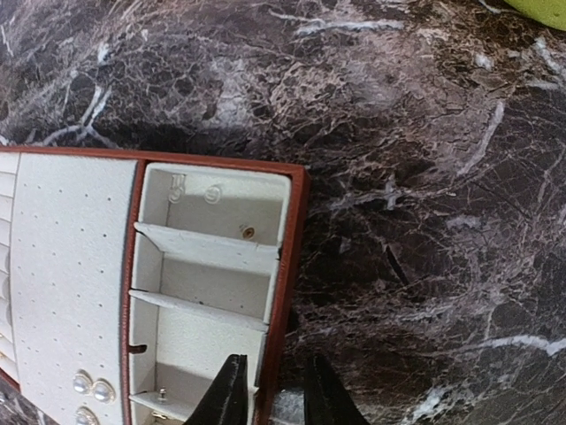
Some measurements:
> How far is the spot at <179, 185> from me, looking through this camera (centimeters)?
Roughly 11.4 centimeters from the viewpoint.
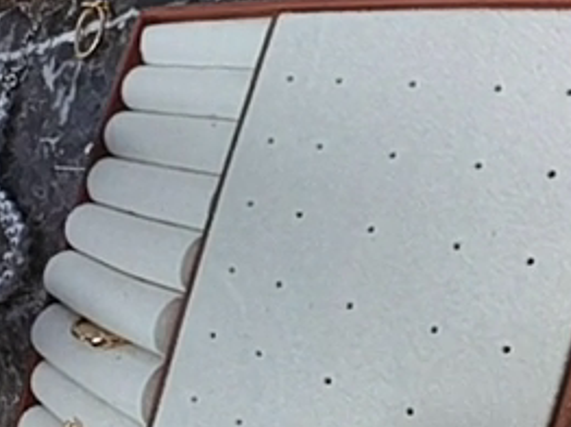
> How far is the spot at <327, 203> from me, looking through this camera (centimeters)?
Roughly 14.6 centimeters from the viewpoint.
